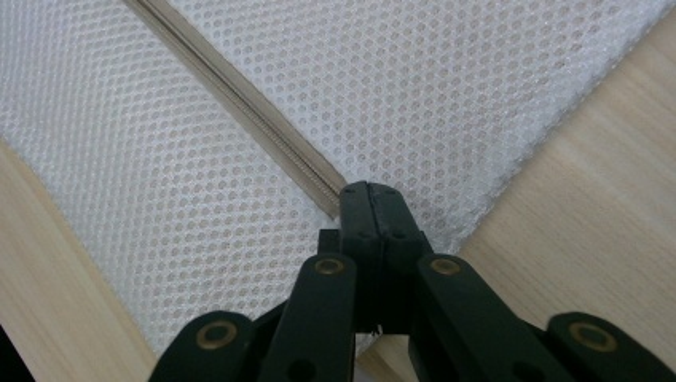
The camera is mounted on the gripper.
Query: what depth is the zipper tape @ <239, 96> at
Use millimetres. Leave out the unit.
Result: 125
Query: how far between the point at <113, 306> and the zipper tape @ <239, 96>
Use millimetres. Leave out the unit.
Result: 91
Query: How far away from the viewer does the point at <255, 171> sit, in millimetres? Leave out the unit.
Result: 121
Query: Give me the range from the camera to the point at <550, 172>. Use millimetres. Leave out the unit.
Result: 105
